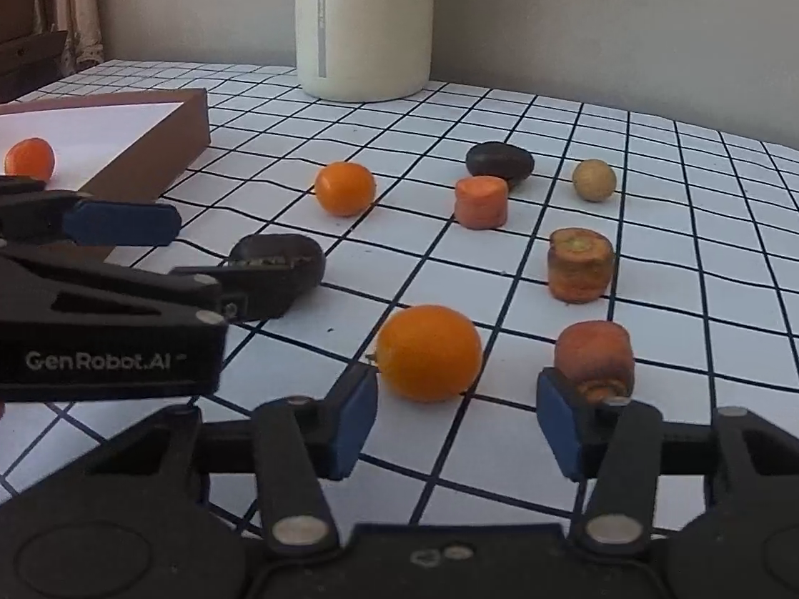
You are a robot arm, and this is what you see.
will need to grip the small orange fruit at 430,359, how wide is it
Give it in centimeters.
3.6cm
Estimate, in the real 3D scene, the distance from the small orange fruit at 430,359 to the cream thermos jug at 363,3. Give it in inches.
14.1in
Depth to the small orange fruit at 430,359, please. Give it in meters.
0.174m
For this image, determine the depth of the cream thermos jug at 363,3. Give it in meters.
0.421m
